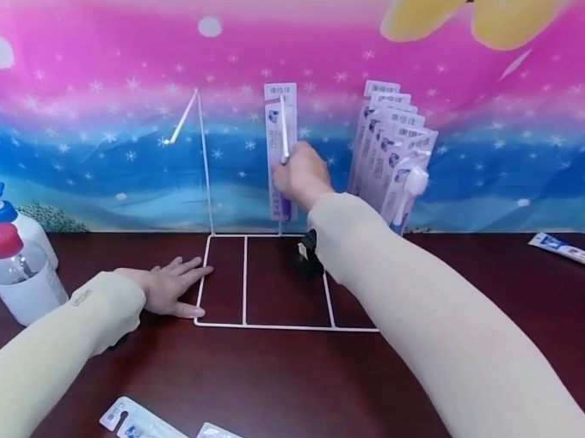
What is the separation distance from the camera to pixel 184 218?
69.0 cm

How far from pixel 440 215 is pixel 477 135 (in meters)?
0.152

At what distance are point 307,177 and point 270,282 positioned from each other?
0.760ft

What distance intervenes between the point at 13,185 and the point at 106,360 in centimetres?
35.2

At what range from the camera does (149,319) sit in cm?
56.5

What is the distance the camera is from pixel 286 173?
0.498 meters

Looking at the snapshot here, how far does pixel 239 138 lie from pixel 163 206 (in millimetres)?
177

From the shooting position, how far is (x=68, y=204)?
0.627m

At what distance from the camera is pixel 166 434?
42.8 cm

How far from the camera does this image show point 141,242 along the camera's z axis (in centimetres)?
86.0

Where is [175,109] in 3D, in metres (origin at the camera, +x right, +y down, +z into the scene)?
(-0.167, -0.176, 0.573)

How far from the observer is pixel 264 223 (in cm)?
72.9

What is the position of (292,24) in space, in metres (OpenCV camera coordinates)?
(-0.001, -0.242, 0.475)

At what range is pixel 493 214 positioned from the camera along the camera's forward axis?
0.738 metres

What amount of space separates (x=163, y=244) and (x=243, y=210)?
250 mm

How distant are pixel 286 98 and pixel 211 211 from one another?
25.5cm

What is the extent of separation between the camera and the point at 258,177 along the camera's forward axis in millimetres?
665

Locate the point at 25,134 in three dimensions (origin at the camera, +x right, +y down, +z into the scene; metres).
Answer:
(-0.354, -0.126, 0.497)
